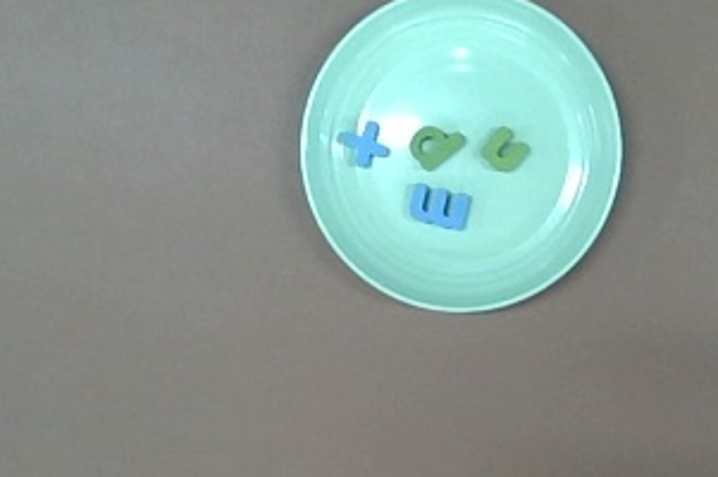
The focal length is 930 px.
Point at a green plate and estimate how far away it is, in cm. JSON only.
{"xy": [463, 265], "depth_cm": 60.4}
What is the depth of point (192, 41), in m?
0.59
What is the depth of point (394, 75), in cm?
58.9
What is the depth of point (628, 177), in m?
0.60
